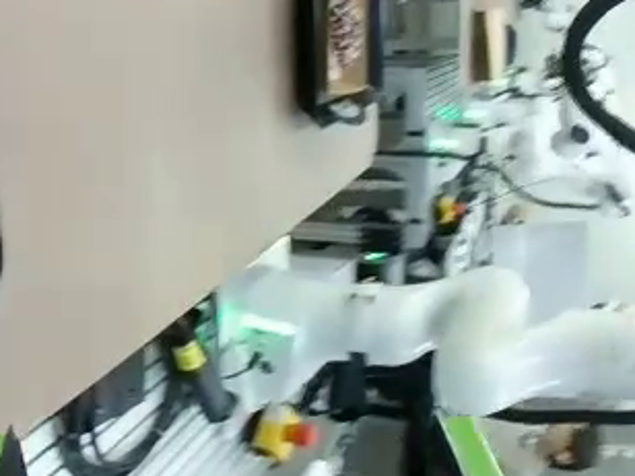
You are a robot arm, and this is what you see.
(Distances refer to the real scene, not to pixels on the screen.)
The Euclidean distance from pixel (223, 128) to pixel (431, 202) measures 85.0 inches.
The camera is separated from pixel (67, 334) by 18.0 inches.
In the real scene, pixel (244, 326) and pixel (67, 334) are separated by 22.8 inches, point to point.
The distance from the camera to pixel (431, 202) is 108.6 inches.
